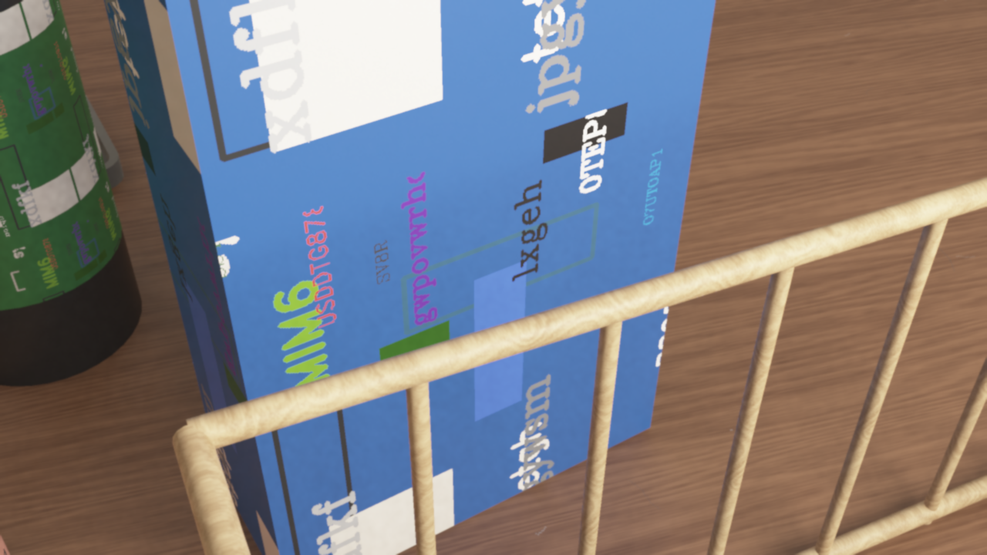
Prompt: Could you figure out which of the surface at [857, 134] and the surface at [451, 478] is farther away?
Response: The surface at [857, 134], I'd say.

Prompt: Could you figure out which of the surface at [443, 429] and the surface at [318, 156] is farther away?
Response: The surface at [443, 429], I'd say.

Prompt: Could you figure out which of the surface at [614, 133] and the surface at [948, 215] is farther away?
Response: The surface at [614, 133], I'd say.

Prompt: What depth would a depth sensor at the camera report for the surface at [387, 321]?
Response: Maybe 29.4 centimeters.

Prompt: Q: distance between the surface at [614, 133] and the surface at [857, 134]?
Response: roughly 30.4 centimeters

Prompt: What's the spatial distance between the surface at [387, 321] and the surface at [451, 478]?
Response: The distance is about 8.1 centimeters.

